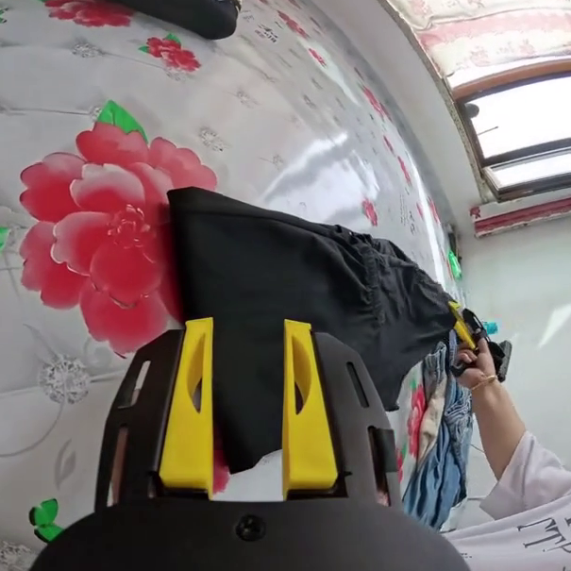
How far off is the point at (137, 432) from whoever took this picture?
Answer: Around 0.060 meters
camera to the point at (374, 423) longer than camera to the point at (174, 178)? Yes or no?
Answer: No
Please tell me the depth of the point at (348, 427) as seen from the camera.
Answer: Around 0.071 meters
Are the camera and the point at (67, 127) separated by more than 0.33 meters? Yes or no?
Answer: No
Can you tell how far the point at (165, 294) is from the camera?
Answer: Around 0.174 meters
